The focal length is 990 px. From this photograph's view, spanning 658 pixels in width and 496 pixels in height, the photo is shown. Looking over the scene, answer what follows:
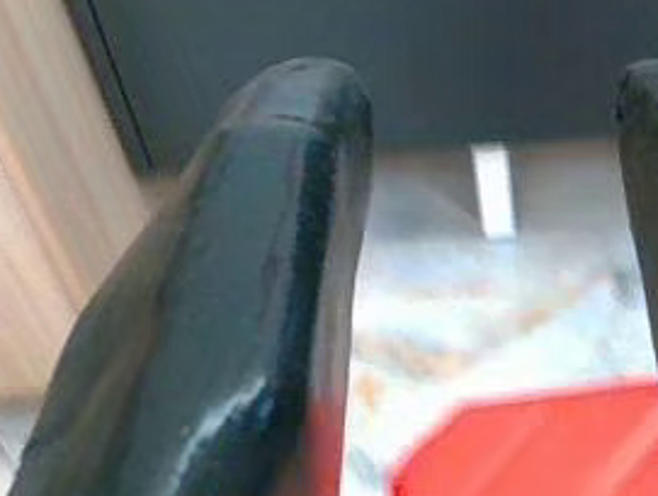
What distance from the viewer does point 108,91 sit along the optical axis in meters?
0.97

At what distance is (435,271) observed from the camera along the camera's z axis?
1.19 metres

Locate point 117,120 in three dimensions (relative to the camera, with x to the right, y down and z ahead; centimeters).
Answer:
(-21.0, -12.9, 99.5)

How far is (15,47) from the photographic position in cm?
82.5

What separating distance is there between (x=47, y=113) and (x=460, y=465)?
0.56m

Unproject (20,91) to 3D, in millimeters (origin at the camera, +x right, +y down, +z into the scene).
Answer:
(-254, -131, 831)

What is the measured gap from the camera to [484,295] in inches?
45.14

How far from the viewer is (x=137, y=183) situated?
1041mm

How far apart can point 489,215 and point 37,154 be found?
54.6 cm

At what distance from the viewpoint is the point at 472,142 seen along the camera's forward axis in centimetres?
98.2

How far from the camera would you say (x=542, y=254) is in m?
1.17

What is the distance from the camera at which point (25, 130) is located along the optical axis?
2.747 ft

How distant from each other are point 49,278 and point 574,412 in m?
0.58

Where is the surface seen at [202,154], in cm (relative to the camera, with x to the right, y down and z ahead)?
(-1.0, -0.7, 7.8)

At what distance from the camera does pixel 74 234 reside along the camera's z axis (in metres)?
0.91
